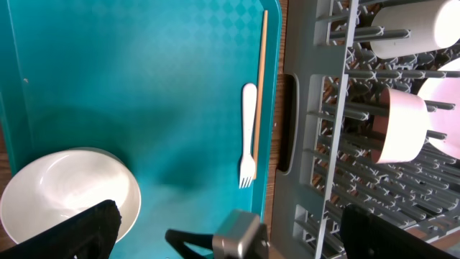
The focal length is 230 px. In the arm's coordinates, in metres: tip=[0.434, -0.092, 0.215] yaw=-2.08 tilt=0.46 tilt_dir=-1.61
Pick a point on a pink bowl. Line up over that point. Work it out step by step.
Pink bowl: pixel (403, 126)
Where the gripper would land: (158, 116)
Offset right in the picture ≈ 0.316 m
Offset up in the picture ≈ -0.019 m
Picture right, in the arm's axes = (cos(yaw), sin(yaw)) = (cos(-2.08), sin(-2.08)) = (-0.487, -0.873)
Picture up, in the arm's axes = (-sin(yaw), cos(yaw)) = (0.873, -0.487)
Move = offset right · picture right + offset up · picture up = 0.316 · (-0.487, -0.873) + (-0.019) · (0.873, -0.487) = (-0.170, -0.267) m
New position = tip + move = (0.434, -0.092) + (-0.170, -0.267) = (0.264, -0.359) m
Distance to move = √((-0.170)² + (-0.267)²) = 0.317 m
Lined up before the move (within 0.02 m)? 0.317 ≥ 0.02, so no
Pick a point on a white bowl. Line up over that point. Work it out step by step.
White bowl: pixel (72, 179)
Where the gripper would land: (158, 116)
Offset right in the picture ≈ -0.100 m
Offset up in the picture ≈ -0.066 m
Picture right, in the arm's axes = (cos(yaw), sin(yaw)) = (cos(-2.08), sin(-2.08)) = (-0.487, -0.873)
Picture up, in the arm's axes = (-sin(yaw), cos(yaw)) = (0.873, -0.487)
Move = offset right · picture right + offset up · picture up = -0.100 · (-0.487, -0.873) + (-0.066) · (0.873, -0.487) = (-0.009, 0.119) m
New position = tip + move = (0.434, -0.092) + (-0.009, 0.119) = (0.425, 0.027) m
Distance to move = √((-0.009)² + 0.119²) = 0.119 m
Lined up before the move (within 0.02 m)? 0.119 ≥ 0.02, so no
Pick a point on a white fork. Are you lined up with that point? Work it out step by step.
White fork: pixel (249, 90)
Where the gripper would land: (158, 116)
Offset right in the picture ≈ 0.121 m
Offset up in the picture ≈ 0.029 m
Picture right, in the arm's axes = (cos(yaw), sin(yaw)) = (cos(-2.08), sin(-2.08)) = (-0.487, -0.873)
Picture up, in the arm's axes = (-sin(yaw), cos(yaw)) = (0.873, -0.487)
Move = offset right · picture right + offset up · picture up = 0.121 · (-0.487, -0.873) + 0.029 · (0.873, -0.487) = (-0.034, -0.120) m
New position = tip + move = (0.434, -0.092) + (-0.034, -0.120) = (0.400, -0.212) m
Distance to move = √((-0.034)² + (-0.120)²) = 0.125 m
Lined up (within 0.02 m)? 0.125 ≥ 0.02, so no
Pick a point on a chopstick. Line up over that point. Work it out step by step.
Chopstick: pixel (266, 11)
Where the gripper would land: (158, 116)
Offset right in the picture ≈ 0.144 m
Offset up in the picture ≈ 0.130 m
Picture right, in the arm's axes = (cos(yaw), sin(yaw)) = (cos(-2.08), sin(-2.08)) = (-0.487, -0.873)
Picture up, in the arm's axes = (-sin(yaw), cos(yaw)) = (0.873, -0.487)
Move = offset right · picture right + offset up · picture up = 0.144 · (-0.487, -0.873) + 0.130 · (0.873, -0.487) = (0.043, -0.189) m
New position = tip + move = (0.434, -0.092) + (0.043, -0.189) = (0.477, -0.281) m
Distance to move = √(0.043² + (-0.189)²) = 0.194 m
Lined up before the move (within 0.02 m)? 0.194 ≥ 0.02, so no
